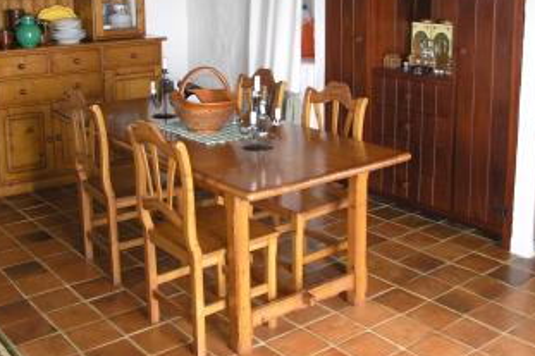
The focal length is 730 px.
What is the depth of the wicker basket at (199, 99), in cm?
344.9
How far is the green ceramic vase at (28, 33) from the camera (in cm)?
495.7
